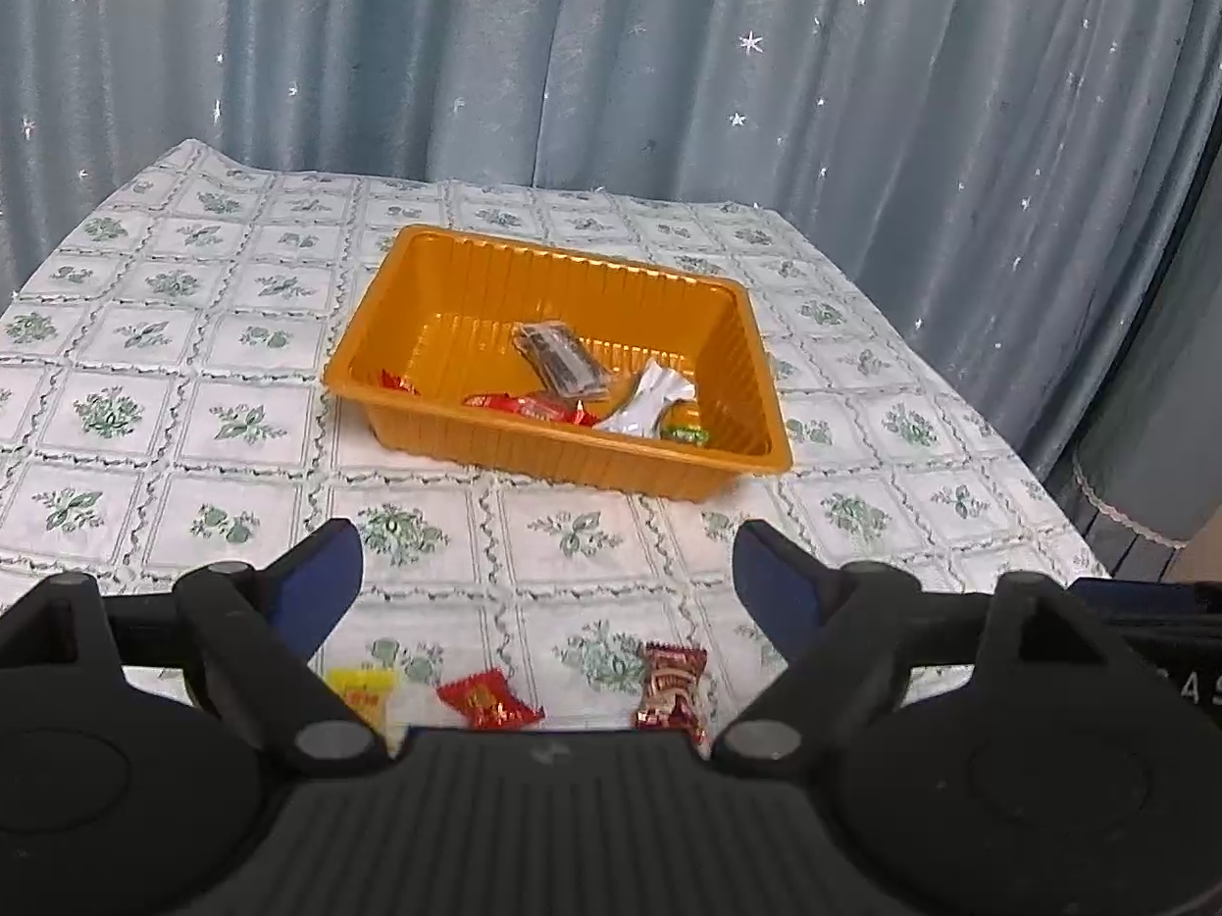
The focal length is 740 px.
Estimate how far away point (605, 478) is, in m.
0.44
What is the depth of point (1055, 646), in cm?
7.1
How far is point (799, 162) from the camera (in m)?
0.98
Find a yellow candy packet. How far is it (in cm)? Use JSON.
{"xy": [363, 686], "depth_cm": 30.5}
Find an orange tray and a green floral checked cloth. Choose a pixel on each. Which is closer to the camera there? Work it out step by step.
Orange tray: at (445, 301), depth ≈ 57.6 cm
Green floral checked cloth: at (139, 425), depth ≈ 42.4 cm
Depths: 42.4 < 57.6
Closer: green floral checked cloth
